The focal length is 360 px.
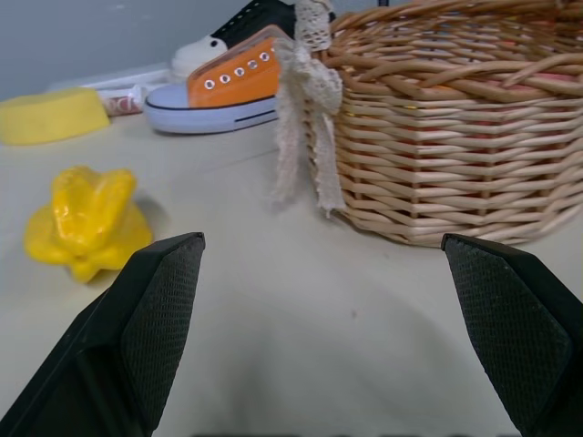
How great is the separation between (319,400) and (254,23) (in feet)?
1.755

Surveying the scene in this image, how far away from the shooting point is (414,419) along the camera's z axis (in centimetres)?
12.6

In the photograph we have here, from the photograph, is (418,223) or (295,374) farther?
(418,223)

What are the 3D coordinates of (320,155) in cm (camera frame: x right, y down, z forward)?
(1.6, -3.9, 21.0)

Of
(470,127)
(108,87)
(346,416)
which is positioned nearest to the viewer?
(346,416)

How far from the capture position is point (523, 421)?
68mm

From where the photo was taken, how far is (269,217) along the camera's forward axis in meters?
0.249

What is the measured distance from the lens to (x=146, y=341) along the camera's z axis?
66 millimetres

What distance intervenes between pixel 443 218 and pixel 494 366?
0.126 m

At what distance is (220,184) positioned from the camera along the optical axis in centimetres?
29.8

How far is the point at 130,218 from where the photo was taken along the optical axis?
0.739ft

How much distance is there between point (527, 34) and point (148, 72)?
51.2 cm

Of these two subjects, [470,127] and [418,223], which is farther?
[418,223]

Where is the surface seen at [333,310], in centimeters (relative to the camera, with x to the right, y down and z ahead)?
(2.0, 4.3, 17.3)

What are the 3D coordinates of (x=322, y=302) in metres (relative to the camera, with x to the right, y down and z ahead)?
(0.015, 0.041, 0.179)

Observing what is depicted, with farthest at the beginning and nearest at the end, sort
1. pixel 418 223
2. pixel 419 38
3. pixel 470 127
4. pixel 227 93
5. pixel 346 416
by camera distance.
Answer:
pixel 227 93
pixel 419 38
pixel 418 223
pixel 470 127
pixel 346 416

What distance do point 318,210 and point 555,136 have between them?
13.8 cm

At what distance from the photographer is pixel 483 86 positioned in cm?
15.2

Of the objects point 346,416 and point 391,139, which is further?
point 391,139

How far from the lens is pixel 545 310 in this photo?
0.202 ft

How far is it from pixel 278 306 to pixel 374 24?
0.243 m

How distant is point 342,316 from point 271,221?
0.311 ft

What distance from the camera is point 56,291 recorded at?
20.3 cm
